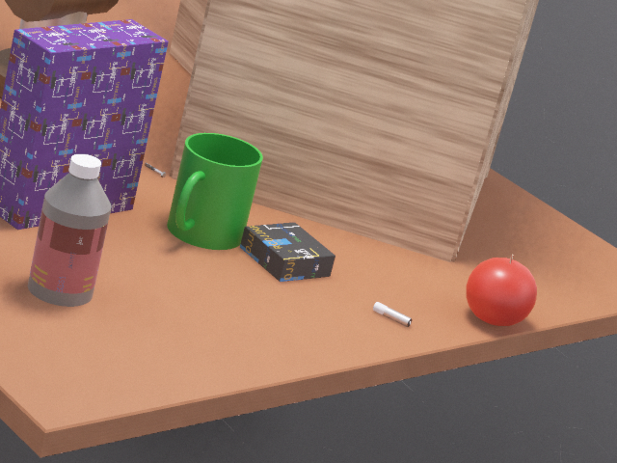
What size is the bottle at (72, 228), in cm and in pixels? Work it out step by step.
Physical span ≈ 15.5 cm
Endpoints: (57, 305), (87, 155)
Apparent span = √((87 - 57)² + (305 - 155)²) = 153 px
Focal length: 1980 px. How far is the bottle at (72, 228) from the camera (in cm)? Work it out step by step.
Distance from the camera = focal length · physical span / apparent span = 1980 · 15.5 / 153 = 200.6 cm
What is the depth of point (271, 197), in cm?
232.0
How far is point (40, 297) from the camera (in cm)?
198.9
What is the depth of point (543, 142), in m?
4.54
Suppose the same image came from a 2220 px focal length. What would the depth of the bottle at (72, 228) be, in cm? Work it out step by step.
Distance from the camera = focal length · physical span / apparent span = 2220 · 15.5 / 153 = 224.9 cm
